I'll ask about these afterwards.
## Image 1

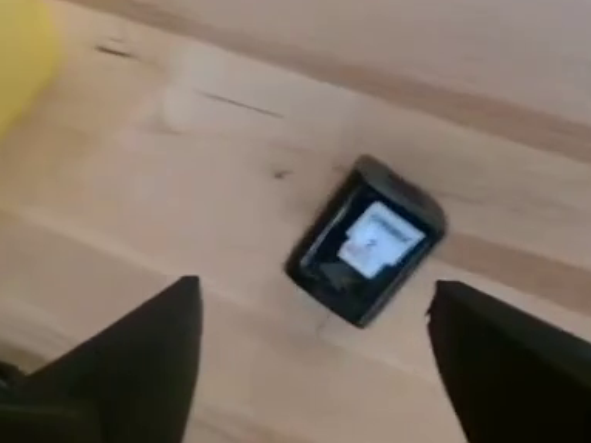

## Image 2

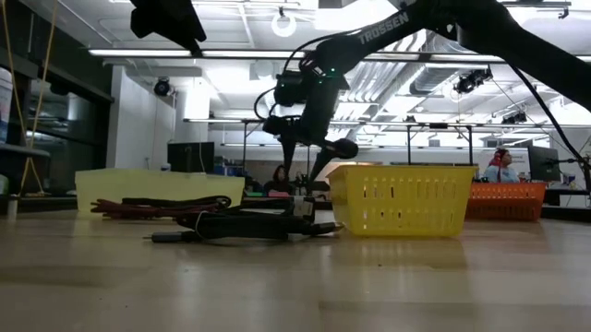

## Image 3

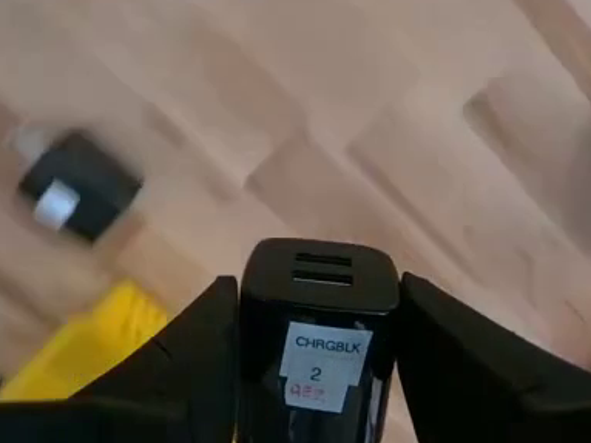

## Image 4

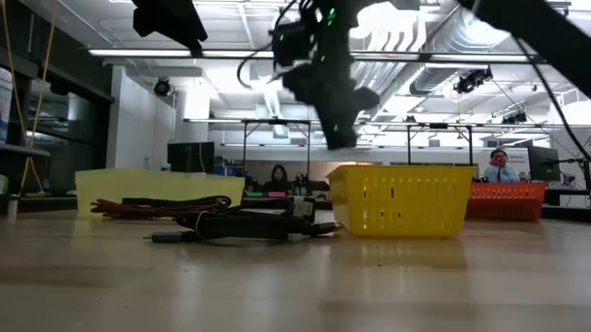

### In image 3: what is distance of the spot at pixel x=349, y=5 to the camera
8.0 inches

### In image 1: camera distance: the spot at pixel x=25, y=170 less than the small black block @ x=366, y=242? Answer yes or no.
no

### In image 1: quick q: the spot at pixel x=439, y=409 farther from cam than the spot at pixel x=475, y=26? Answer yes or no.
yes

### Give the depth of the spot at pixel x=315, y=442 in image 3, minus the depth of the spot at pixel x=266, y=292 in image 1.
-3.8 inches

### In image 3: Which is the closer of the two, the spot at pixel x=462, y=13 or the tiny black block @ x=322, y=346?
the tiny black block @ x=322, y=346

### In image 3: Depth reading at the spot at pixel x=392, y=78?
8.5 inches

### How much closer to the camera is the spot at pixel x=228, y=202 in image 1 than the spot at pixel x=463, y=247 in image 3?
2.6 inches

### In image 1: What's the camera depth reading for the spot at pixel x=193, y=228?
7.5 inches

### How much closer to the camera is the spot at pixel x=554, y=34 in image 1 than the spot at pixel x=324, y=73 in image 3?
2.7 inches

